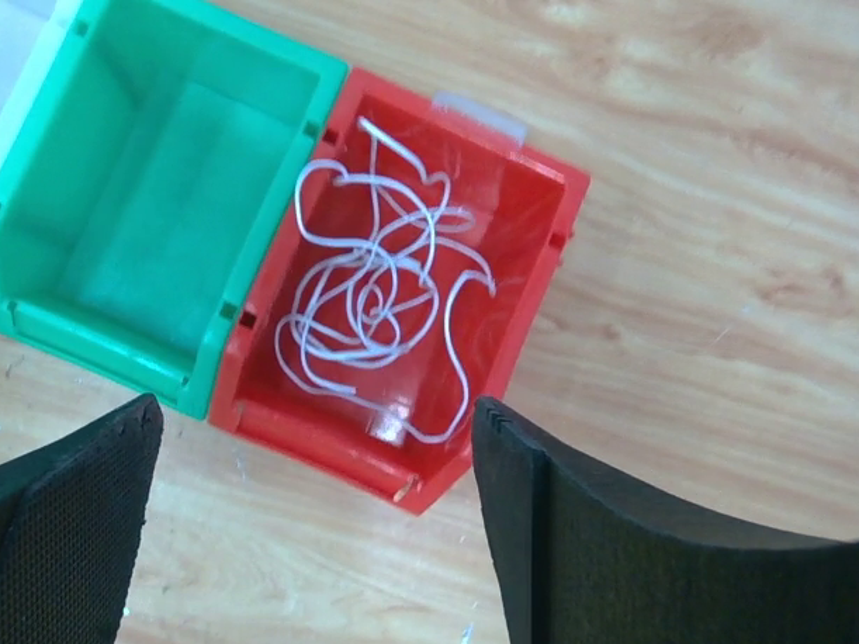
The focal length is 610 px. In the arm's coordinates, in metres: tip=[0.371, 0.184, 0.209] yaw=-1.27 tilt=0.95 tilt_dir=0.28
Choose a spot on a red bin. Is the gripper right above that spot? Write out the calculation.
Red bin: at (314, 408)
Going straight down, the gripper lands at: (317, 397)
Offset right in the image ≈ -0.002 m
Offset up in the image ≈ -0.006 m
Image right, in the arm's axes = (cos(yaw), sin(yaw)) = (cos(-1.27), sin(-1.27)) = (0.296, -0.955)
Image up, in the arm's axes = (-sin(yaw), cos(yaw)) = (0.955, 0.296)
Move = offset right × image right + offset up × image up = -0.002 × (0.296, -0.955) + (-0.006) × (0.955, 0.296) = (-0.006, 0.000) m
Target = tip + move = (0.371, 0.184) + (-0.006, 0.000) = (0.365, 0.184) m
Distance to move = √((-0.006)² + 0.000²) = 0.006 m
Lined up (within 0.02 m)? 0.006 < 0.02, so yes
